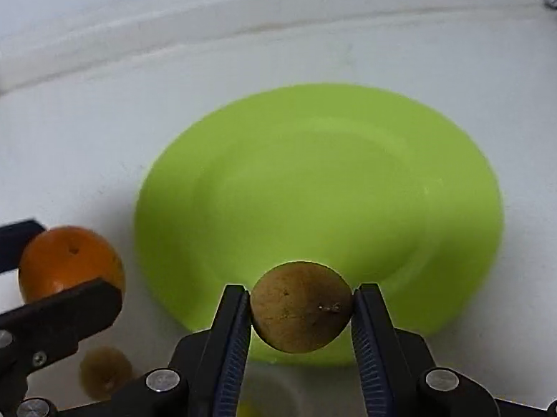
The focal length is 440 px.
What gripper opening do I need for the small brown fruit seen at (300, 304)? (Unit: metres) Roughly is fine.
0.03 m

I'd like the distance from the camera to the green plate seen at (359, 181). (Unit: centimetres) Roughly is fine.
28 cm

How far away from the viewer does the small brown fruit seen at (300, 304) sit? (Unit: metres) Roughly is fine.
0.11 m

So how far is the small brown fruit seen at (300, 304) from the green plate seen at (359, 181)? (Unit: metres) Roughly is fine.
0.18 m

